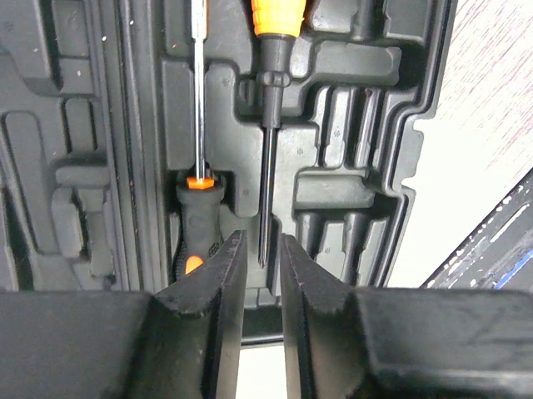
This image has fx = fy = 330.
To get to the steel-shafted screwdriver near (278, 18) in this view, which way must the tool case near (97, 145) slide, left or right?
A: left B: right
Answer:
B
Would the gripper fingertips overshoot the tool case near (97, 145) given a forward move of 0.03 meters?
A: Yes B: No
Answer:
B
Choose down or up: on screen, which way is the steel-shafted screwdriver near (278, 18) from the tool case near (97, 145)?
A: up B: down
Answer:
A
Would the gripper's fingertips stop short of the steel-shafted screwdriver near (278, 18) on a forward move of 0.2 meters?
A: No B: Yes
Answer:
A
